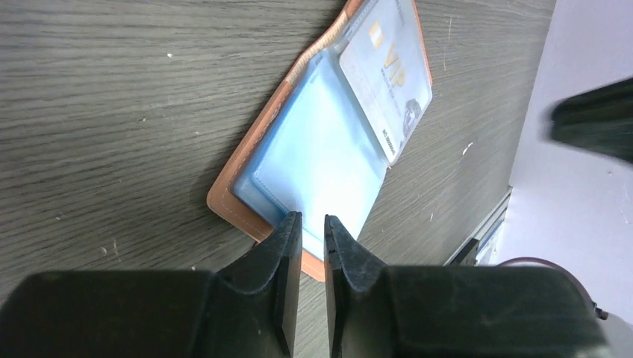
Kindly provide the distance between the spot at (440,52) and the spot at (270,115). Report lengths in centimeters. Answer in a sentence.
The Euclidean distance from the spot at (440,52) to the spot at (270,115) measures 16.5 cm.
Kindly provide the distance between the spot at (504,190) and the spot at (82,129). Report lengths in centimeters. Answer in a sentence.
The Euclidean distance from the spot at (504,190) to the spot at (82,129) measures 62.6 cm.
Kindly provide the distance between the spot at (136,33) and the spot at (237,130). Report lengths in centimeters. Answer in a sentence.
The Euclidean distance from the spot at (136,33) to the spot at (237,130) measures 4.5 cm.
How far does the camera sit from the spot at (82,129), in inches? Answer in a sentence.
The camera is separated from the spot at (82,129) by 3.4 in.
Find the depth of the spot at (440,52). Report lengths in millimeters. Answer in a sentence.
The z-distance from the camera to the spot at (440,52) is 234 mm.
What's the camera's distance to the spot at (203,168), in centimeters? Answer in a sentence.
The distance from the camera to the spot at (203,168) is 11.7 cm.
